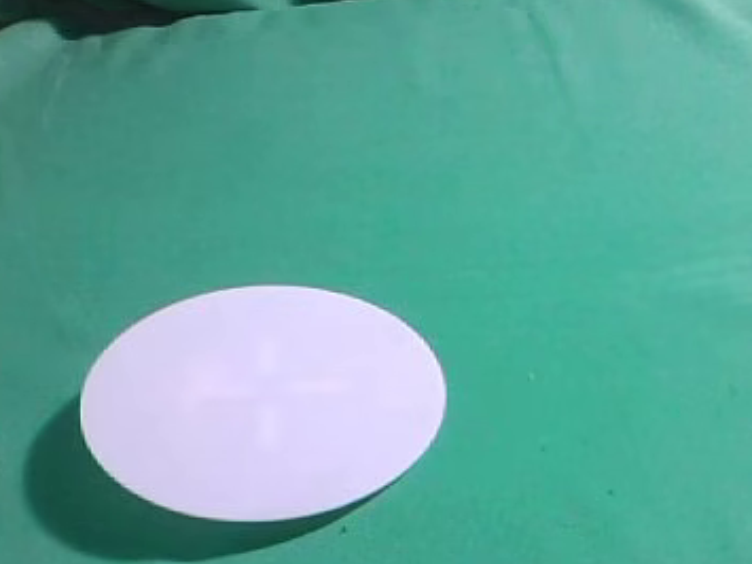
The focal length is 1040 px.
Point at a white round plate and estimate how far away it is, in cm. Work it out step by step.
Position in the image: (261, 401)
Edges: (81, 403), (445, 403)
Span in pixels = 445 - 81 = 364 px
Actual span ≈ 11.8 cm
Distance from the camera = focal length × actual span / span in pixels = 1040 × 11.8 / 364 = 33.7 cm
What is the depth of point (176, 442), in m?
0.330
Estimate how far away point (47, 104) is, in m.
0.571
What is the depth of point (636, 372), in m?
0.355
